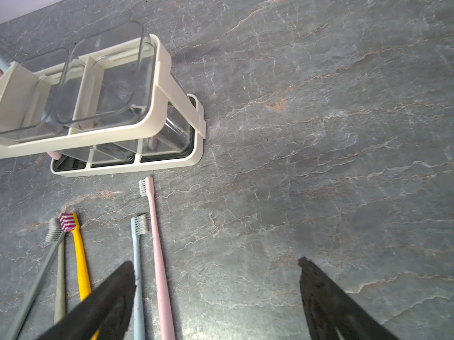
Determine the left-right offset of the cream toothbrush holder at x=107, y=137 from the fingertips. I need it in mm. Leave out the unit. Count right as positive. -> -91
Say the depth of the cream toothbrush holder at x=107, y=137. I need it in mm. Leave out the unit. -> 157
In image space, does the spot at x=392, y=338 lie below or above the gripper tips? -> below
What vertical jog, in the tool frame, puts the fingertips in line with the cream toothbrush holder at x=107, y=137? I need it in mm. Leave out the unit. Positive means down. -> -37
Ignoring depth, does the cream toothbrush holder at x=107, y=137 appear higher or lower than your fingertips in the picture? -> higher
